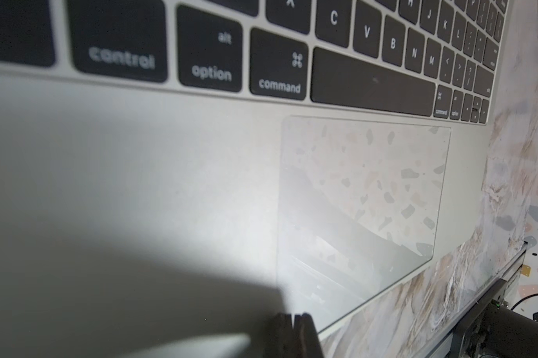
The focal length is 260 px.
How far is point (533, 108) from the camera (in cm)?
36.3
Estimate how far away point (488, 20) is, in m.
0.176
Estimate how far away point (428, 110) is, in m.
0.146
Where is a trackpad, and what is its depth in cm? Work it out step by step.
Position in the image: (361, 173)
Endpoints: (353, 308), (367, 121)
Size in the image = √((367 − 353)² + (308 − 121)²) = 188 px
Physical size ≈ 8.5 cm
Depth = focal length × physical size ÷ size in the image = 260 × 8.5 ÷ 188 = 11.8 cm
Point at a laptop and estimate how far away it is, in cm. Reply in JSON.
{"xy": [223, 103], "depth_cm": 6.9}
